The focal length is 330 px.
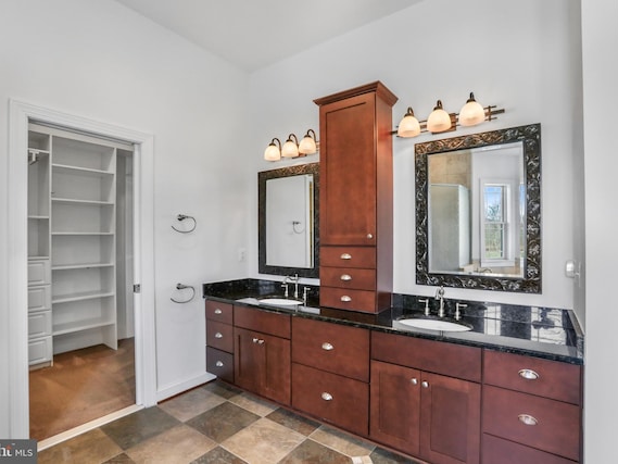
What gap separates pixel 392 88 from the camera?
244 centimetres

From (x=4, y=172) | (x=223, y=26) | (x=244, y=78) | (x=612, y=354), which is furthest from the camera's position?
(x=244, y=78)

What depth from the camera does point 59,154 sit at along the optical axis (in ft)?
9.71

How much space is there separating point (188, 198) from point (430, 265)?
2022 millimetres

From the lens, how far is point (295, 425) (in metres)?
2.26

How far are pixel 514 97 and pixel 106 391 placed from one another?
3668mm

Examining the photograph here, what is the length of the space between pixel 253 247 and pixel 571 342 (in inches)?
99.9

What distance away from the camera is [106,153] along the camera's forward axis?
324 cm

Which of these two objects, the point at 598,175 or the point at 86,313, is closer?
the point at 598,175

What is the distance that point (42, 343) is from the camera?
2963 millimetres

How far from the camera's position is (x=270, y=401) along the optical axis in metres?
2.49

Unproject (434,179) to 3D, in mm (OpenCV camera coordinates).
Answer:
(865, -358, 2243)

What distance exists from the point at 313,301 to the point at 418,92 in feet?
5.70

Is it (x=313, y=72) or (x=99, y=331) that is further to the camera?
(x=99, y=331)

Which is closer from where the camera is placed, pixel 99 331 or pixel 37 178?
pixel 37 178

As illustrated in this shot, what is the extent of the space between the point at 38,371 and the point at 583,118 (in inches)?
170

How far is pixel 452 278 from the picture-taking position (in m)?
2.16

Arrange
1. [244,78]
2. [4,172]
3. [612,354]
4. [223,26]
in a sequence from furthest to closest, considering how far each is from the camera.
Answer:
[244,78]
[223,26]
[4,172]
[612,354]

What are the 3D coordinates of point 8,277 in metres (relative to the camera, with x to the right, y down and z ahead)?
(-1.71, 0.26, 1.86)

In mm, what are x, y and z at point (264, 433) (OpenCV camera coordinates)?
(-296, 1338, 2176)

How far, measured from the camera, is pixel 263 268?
125 inches

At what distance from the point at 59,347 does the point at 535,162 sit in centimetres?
438

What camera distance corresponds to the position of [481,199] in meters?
2.09
